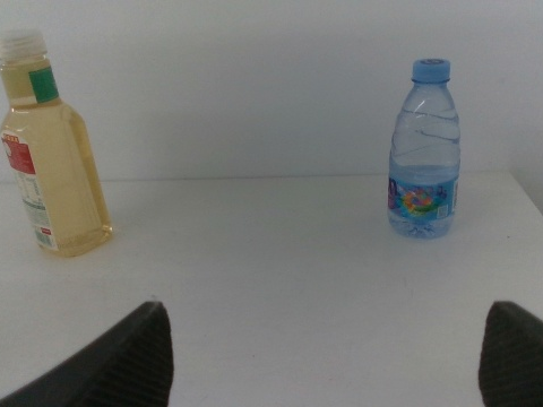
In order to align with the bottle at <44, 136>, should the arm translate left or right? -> Should be left.
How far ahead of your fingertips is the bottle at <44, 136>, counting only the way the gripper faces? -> Roughly 0.336m.
